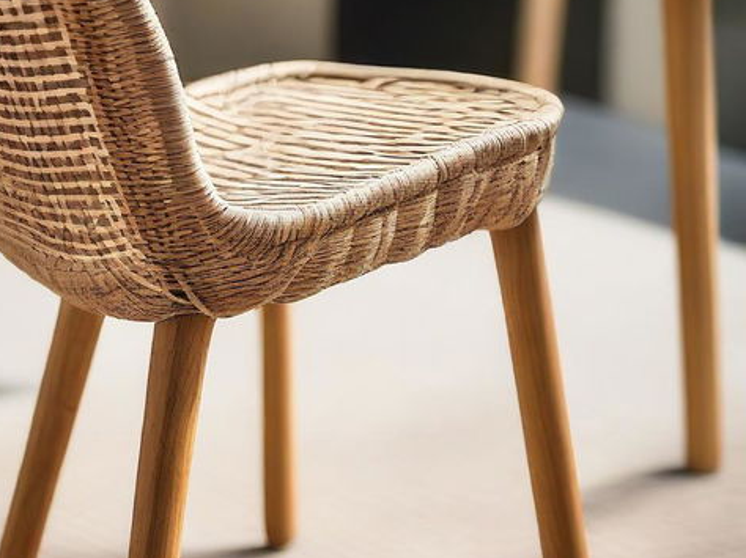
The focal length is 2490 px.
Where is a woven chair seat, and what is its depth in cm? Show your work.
Position in the image: (370, 159)
Opposite edges: (203, 162), (550, 159)
Size in pixels = √((550 - 203)² + (162 - 159)²) = 347 px
True size ≈ 29.8 cm
Depth = focal length × true size / size in pixels = 2490 × 29.8 / 347 = 213.8 cm
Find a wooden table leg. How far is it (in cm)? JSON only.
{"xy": [696, 206], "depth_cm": 265.0}
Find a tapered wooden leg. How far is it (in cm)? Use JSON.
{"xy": [553, 472], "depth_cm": 220.5}
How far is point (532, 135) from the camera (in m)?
2.129
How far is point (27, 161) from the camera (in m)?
1.990
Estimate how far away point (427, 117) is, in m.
2.244
